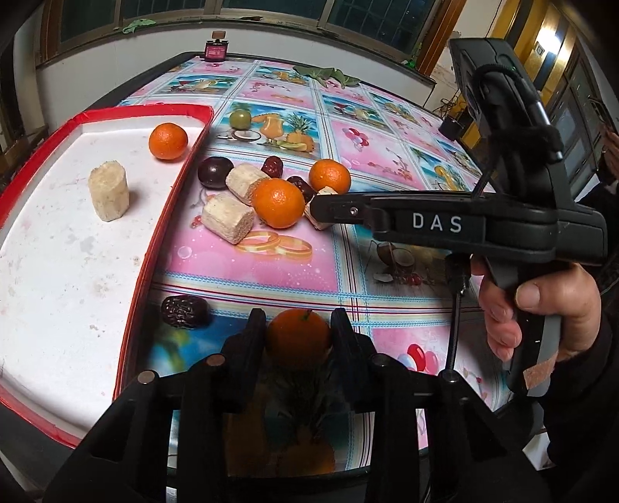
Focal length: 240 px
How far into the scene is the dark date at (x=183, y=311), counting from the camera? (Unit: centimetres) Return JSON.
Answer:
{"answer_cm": 11.1}
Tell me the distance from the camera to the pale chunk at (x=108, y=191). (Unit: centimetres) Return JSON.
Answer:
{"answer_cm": 11.3}
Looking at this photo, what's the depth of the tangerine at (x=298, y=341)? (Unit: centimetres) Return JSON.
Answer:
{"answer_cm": 10.3}
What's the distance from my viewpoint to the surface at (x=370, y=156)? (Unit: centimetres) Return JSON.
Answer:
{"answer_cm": 28.1}
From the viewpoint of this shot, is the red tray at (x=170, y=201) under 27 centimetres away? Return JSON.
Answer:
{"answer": true}
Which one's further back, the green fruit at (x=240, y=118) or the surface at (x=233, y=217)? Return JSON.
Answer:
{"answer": "green fruit at (x=240, y=118)"}
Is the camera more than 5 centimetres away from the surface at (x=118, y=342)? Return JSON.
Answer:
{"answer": true}
